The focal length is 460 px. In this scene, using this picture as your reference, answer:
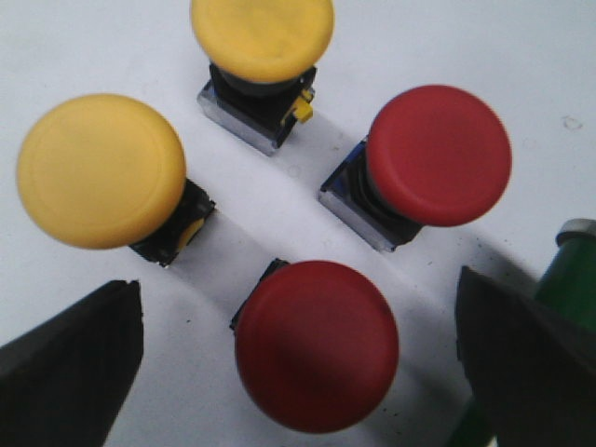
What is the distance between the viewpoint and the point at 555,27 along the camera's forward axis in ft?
0.714

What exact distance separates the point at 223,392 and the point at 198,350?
0.058 ft

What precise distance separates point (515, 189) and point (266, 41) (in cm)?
13.5

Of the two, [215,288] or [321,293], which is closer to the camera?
[321,293]

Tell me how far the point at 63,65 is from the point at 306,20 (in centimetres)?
12.0

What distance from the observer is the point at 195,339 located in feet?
0.571

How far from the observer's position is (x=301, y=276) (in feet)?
0.356

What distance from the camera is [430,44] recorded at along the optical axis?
0.209 meters

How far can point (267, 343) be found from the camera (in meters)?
0.104

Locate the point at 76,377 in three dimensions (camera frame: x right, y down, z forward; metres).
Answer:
(-0.037, 0.029, 0.076)

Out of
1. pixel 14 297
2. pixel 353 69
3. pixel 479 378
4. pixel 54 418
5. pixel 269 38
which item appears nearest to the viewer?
pixel 54 418

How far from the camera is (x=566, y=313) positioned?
121mm

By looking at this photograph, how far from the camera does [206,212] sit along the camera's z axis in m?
0.147

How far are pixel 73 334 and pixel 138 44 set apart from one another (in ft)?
0.497

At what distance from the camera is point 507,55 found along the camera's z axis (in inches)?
8.34

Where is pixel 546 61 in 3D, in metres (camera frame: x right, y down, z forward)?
(0.114, -0.065, 0.213)

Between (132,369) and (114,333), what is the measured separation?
0.013 m

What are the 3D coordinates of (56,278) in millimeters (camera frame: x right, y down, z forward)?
(-91, 29, 174)

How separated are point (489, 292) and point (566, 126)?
15.1 cm

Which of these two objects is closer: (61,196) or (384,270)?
(61,196)

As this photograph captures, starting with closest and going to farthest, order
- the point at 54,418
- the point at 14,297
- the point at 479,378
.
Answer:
1. the point at 54,418
2. the point at 479,378
3. the point at 14,297

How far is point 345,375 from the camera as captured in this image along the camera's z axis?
0.342 ft

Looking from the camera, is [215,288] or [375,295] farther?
[215,288]
